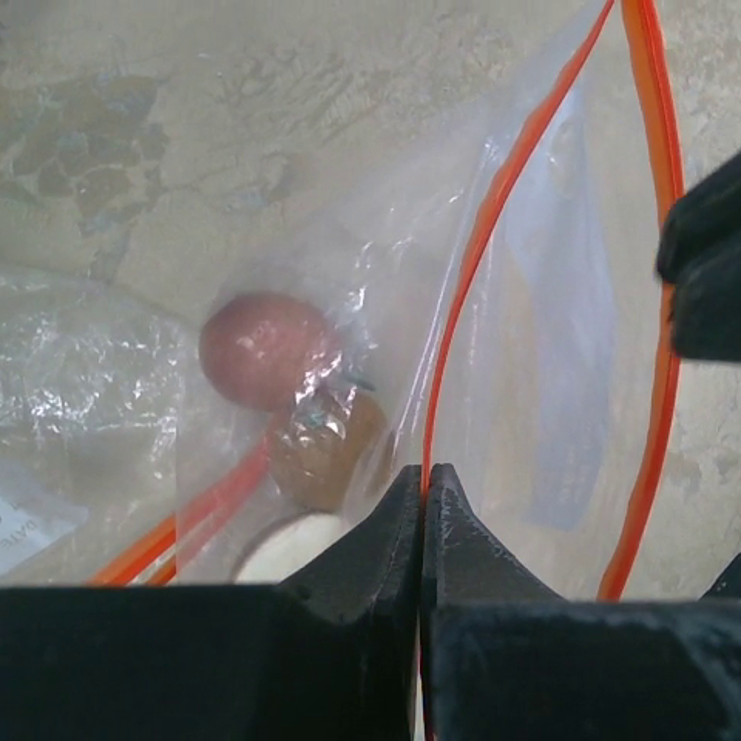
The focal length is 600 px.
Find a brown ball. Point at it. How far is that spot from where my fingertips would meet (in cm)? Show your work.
Where the fingertips would meet: pixel (428, 477), depth ≈ 14.8 cm
Brown ball: pixel (266, 340), depth ≈ 29.6 cm
Forward = object depth − fingertip depth = 29.6 − 14.8 = 14.8 cm
Right of the fingertips ≈ -8.8 cm
Down from the fingertips ≈ -4.2 cm
Distance = √(forward² + right² + down²) = √(14.8² + (-8.8)² + (-4.2)²) = 17.7 cm
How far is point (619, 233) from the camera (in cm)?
38.1
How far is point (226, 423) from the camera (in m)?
0.31
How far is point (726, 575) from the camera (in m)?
0.38
